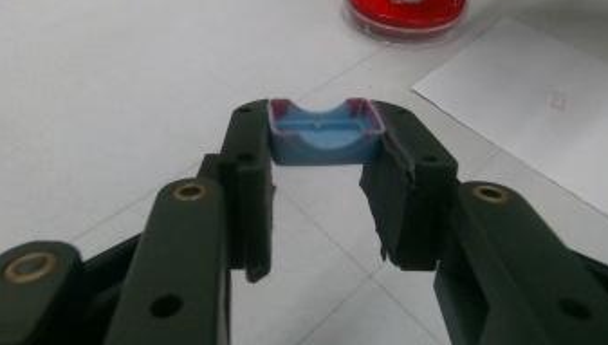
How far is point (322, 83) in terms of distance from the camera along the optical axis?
21.8cm

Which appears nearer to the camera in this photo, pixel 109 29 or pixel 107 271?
pixel 107 271

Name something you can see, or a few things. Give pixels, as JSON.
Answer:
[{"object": "blue cap", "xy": [325, 132]}]

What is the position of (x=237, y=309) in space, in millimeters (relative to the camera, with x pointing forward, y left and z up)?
(142, 24, -50)

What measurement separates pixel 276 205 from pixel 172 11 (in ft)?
0.559

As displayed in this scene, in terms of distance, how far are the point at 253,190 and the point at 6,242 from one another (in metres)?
0.135

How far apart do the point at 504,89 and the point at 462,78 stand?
0.89 inches

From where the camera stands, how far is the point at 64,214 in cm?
16.3

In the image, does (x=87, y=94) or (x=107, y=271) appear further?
(x=87, y=94)

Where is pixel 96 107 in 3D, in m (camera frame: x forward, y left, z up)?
(0.203, 0.110, 0.035)

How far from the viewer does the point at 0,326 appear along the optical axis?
0.158 ft

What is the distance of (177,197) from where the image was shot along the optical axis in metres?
0.076

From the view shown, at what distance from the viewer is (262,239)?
84mm

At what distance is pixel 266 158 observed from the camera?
8.7 centimetres

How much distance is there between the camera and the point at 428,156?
0.287ft

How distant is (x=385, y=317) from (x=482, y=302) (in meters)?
0.073

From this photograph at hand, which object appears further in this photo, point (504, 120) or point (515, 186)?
point (504, 120)

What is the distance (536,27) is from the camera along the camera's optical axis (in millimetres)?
256
